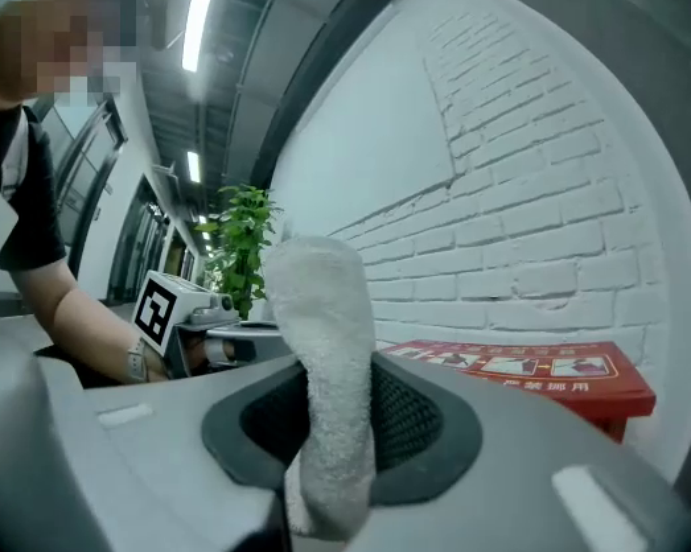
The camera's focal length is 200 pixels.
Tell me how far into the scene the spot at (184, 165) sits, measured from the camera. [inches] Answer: About 124.9 inches.
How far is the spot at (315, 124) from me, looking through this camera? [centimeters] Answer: About 157.0 centimeters.
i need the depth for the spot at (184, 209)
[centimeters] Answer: About 443.7 centimeters.
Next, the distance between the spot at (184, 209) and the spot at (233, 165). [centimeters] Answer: About 281.7 centimeters.
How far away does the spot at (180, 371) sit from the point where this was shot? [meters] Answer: About 0.138 meters.
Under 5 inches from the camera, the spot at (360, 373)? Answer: Yes.
